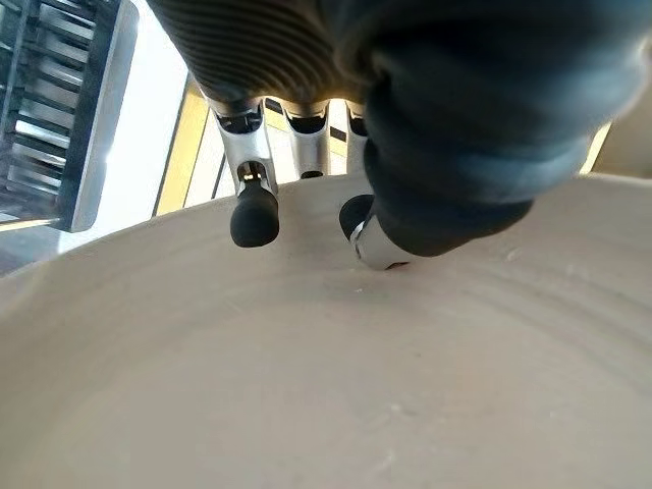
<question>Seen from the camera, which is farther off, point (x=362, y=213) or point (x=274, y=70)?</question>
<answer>point (x=362, y=213)</answer>
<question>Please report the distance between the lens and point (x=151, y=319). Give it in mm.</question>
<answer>137</answer>
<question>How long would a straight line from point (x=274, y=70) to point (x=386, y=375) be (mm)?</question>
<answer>103</answer>
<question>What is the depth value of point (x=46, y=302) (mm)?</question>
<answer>126</answer>
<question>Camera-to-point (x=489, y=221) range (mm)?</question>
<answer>68</answer>
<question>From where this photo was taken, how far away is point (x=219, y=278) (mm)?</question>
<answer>141</answer>
